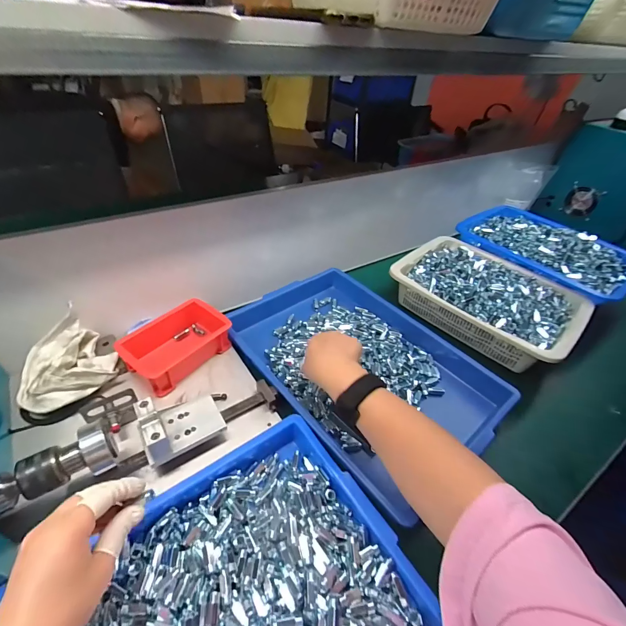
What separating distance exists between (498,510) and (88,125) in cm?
142.1

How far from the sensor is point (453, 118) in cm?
181.6

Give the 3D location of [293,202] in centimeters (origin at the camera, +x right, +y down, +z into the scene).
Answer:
(-4.0, -22.7, 68.5)

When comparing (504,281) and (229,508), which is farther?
(504,281)

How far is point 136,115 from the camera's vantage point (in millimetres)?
1558

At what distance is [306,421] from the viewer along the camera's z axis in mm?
458

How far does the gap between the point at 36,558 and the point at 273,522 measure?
0.210 metres

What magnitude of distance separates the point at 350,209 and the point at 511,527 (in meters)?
0.590

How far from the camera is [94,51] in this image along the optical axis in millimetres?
294

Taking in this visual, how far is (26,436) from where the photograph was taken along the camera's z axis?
0.434 metres

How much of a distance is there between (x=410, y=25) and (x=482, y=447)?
0.562 m

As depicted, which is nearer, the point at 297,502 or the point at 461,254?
the point at 297,502

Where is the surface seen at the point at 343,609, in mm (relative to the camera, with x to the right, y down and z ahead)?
(29, 280, 315)

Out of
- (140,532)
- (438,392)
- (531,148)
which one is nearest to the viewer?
(140,532)

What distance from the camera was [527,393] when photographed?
1.915 ft

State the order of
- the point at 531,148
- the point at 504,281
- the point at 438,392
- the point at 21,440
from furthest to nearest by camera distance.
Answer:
the point at 531,148, the point at 504,281, the point at 438,392, the point at 21,440

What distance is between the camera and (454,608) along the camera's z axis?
27.8 cm

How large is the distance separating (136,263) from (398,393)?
1.777 ft

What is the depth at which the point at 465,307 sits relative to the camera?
621 mm

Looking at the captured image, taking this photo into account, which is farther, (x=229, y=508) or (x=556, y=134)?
(x=556, y=134)

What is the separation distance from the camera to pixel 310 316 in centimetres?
67.0

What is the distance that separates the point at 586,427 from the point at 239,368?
1.968ft

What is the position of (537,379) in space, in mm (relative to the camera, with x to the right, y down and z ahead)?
(384, 114, 571)
